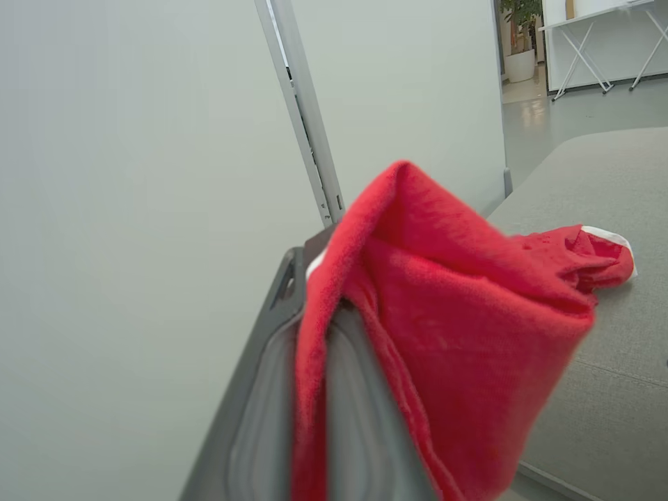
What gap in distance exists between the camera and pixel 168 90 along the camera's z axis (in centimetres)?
50.7

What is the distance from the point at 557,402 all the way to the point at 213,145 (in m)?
0.647

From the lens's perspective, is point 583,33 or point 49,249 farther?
point 583,33

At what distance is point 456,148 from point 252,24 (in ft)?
2.665

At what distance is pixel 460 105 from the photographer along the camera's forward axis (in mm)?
1162

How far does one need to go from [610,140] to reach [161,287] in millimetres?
1307

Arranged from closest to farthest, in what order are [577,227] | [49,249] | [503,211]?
[49,249] → [577,227] → [503,211]

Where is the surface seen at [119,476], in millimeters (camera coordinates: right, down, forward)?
(-356, 381, 530)

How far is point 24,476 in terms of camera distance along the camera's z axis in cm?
43.1

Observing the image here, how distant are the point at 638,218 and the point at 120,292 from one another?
2.980 feet

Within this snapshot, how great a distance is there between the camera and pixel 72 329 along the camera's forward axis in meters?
0.457

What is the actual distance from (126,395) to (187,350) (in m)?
0.116

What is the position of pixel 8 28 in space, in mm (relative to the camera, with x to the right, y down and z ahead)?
(-400, -275, 353)

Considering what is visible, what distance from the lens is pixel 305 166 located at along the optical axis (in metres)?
0.739

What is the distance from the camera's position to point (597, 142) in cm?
108.2

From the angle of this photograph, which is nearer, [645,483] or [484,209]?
[645,483]

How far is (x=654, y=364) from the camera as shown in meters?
0.427

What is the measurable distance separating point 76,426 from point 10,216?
32.8 centimetres

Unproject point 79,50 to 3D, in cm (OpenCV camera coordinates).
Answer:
(-34.7, -27.5, 41.3)

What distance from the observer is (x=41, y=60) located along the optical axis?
0.383 metres

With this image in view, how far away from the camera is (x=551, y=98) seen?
12.449 feet

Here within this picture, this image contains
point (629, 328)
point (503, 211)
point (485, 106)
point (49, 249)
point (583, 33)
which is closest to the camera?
point (49, 249)

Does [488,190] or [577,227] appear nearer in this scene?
[577,227]
